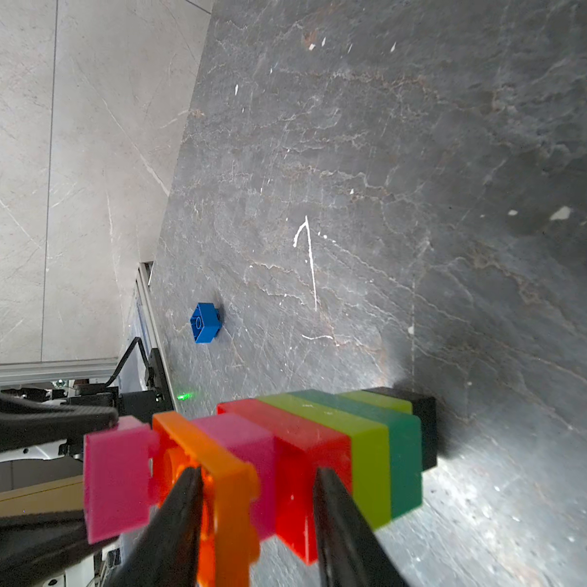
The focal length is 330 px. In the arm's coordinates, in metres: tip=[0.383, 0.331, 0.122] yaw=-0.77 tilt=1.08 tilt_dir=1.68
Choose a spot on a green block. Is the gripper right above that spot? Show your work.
Green block: pixel (364, 447)
Where the gripper would land: (266, 482)
Gap right in the image ~ -0.001 m
Gap up in the image ~ 0.002 m
Image right, in the arm's axes = (cos(yaw), sin(yaw)) = (cos(-0.77), sin(-0.77)) = (0.718, -0.696)
Image up, in the arm's axes = (-sin(yaw), cos(yaw)) = (0.696, 0.718)
Move = gap right * image right + gap up * image up = -0.001 * (0.718, -0.696) + 0.002 * (0.696, 0.718) = (0.001, 0.002) m
Target = tip + move = (0.383, 0.331) + (0.001, 0.002) = (0.384, 0.333) m
Distance to move = sqrt(0.001**2 + 0.002**2) = 0.002 m
Lined up (within 0.02 m)? 0.002 < 0.02, so yes
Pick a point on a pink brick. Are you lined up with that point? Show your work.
Pink brick: pixel (116, 483)
Where the gripper would land: (266, 482)
Gap right in the image ~ -0.053 m
Gap up in the image ~ -0.010 m
Image right, in the arm's axes = (cos(yaw), sin(yaw)) = (cos(-0.77), sin(-0.77)) = (0.718, -0.696)
Image up, in the arm's axes = (-sin(yaw), cos(yaw)) = (0.696, 0.718)
Move = gap right * image right + gap up * image up = -0.053 * (0.718, -0.696) + (-0.010) * (0.696, 0.718) = (-0.045, 0.030) m
Target = tip + move = (0.383, 0.331) + (-0.045, 0.030) = (0.338, 0.361) m
Distance to move = sqrt((-0.045)**2 + 0.030**2) = 0.054 m
Lined up (within 0.02 m)? 0.054 >= 0.02, so no
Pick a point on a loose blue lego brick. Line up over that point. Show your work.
Loose blue lego brick: pixel (205, 323)
Where the gripper would land: (266, 482)
Gap right in the image ~ -0.254 m
Gap up in the image ~ 0.057 m
Image right, in the arm's axes = (cos(yaw), sin(yaw)) = (cos(-0.77), sin(-0.77)) = (0.718, -0.696)
Image up, in the arm's axes = (-sin(yaw), cos(yaw)) = (0.696, 0.718)
Move = gap right * image right + gap up * image up = -0.254 * (0.718, -0.696) + 0.057 * (0.696, 0.718) = (-0.143, 0.218) m
Target = tip + move = (0.383, 0.331) + (-0.143, 0.218) = (0.240, 0.549) m
Distance to move = sqrt((-0.143)**2 + 0.218**2) = 0.261 m
Already lined up (within 0.02 m)? 0.261 >= 0.02, so no
